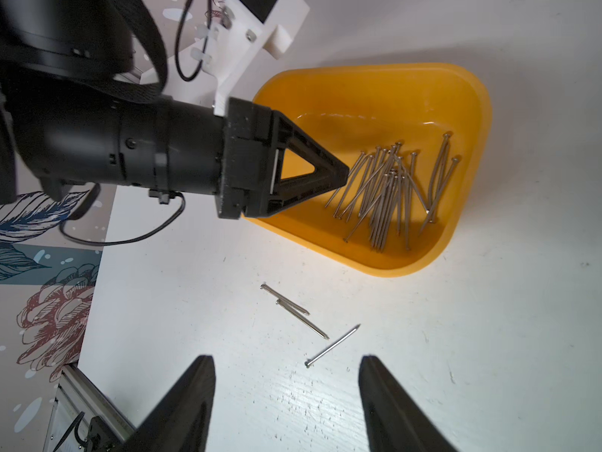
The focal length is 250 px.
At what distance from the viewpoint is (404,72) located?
218mm

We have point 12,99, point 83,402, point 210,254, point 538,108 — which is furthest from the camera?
point 83,402

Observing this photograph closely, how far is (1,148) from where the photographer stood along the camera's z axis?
0.10m

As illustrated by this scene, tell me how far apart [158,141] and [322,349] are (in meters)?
0.24

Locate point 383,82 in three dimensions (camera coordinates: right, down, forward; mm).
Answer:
(75, -123, 237)

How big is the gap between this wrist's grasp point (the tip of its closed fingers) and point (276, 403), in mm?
243

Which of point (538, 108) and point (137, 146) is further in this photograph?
point (538, 108)

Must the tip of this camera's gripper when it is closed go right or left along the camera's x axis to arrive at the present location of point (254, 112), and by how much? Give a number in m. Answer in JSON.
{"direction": "left", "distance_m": 0.021}

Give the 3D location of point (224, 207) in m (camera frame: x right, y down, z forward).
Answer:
(-0.047, -0.011, 0.151)

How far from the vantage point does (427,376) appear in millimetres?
228

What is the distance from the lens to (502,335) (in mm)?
209

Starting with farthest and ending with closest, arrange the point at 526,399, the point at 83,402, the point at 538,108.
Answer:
the point at 83,402, the point at 538,108, the point at 526,399

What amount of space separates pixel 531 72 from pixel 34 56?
34.2 centimetres

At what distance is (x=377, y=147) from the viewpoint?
281 millimetres

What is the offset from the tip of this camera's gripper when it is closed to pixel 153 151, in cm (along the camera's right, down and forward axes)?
(-7.8, -8.9, 4.1)

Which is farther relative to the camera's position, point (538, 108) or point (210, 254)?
point (210, 254)

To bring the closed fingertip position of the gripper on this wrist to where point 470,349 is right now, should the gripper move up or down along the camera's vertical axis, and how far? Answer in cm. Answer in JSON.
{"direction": "down", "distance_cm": 4.5}

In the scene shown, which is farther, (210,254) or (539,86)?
(210,254)

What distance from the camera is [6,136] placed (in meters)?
0.11

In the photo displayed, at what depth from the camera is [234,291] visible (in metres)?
0.35

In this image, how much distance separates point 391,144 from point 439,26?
12.6cm

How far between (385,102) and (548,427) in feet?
0.89

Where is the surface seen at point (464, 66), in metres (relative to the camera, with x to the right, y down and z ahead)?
(0.158, -0.145, 0.256)

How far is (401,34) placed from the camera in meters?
0.29

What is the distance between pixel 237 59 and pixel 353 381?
27.7 centimetres

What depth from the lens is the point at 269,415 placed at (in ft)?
0.97
